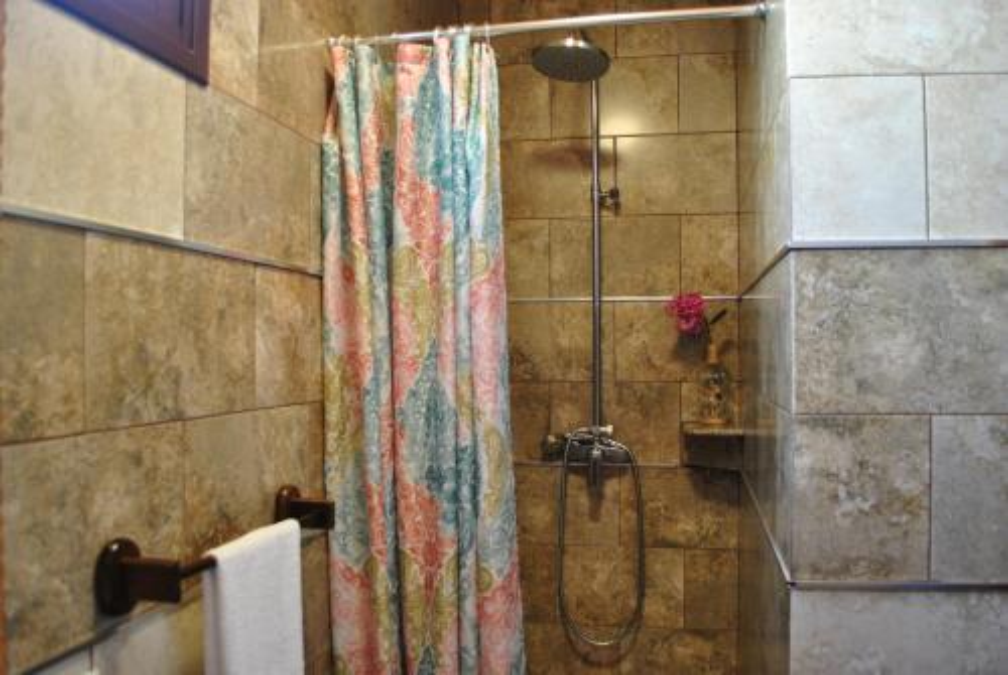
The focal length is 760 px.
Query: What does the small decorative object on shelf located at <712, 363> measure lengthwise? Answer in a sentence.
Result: The true length of the small decorative object on shelf located at <712, 363>, not its pixel size, is 0.38 m.
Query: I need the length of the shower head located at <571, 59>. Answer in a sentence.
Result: At full length, the shower head located at <571, 59> measures close to 0.18 m.
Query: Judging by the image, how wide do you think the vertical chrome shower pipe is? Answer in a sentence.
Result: To fit around the vertical chrome shower pipe, the fingers should spread 0.02 m.
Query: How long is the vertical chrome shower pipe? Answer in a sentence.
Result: The longest visible dimension of the vertical chrome shower pipe is 0.96 m.
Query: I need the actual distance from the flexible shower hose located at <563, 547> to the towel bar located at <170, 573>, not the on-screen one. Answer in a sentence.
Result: The direct distance between the flexible shower hose located at <563, 547> and the towel bar located at <170, 573> works out to 1.30 m.
